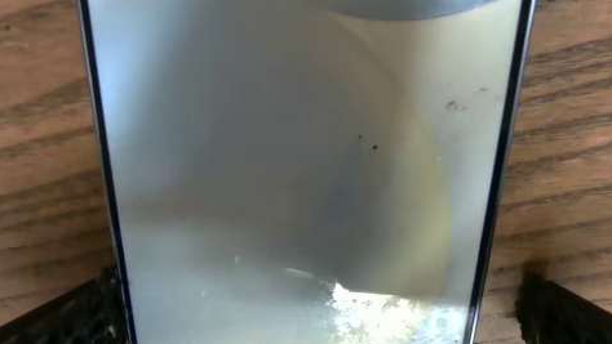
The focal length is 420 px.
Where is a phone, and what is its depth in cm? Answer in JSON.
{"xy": [306, 41], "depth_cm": 7.3}
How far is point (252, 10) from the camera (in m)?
0.071
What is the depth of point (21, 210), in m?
0.092
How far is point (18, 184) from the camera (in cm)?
9.0
